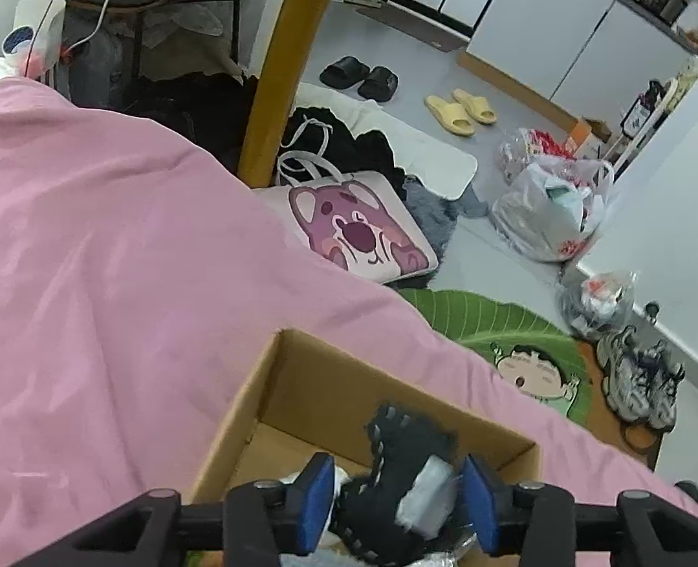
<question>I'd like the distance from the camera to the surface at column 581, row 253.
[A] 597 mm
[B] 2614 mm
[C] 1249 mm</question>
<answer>C</answer>
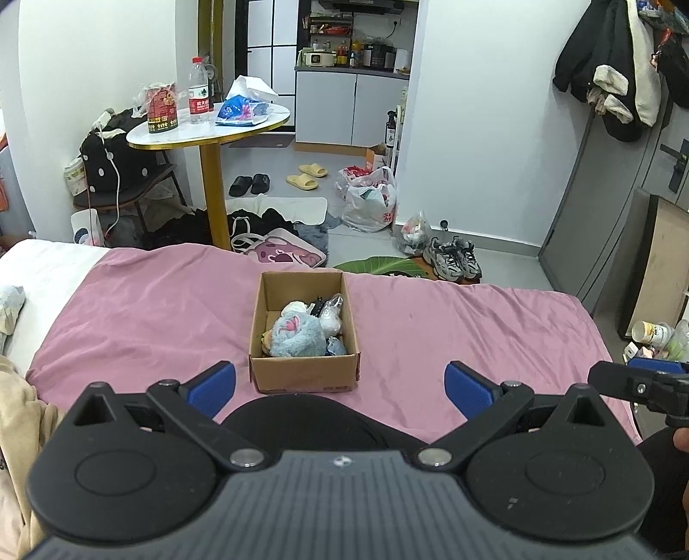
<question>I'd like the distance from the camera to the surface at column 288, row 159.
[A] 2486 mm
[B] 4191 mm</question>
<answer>A</answer>
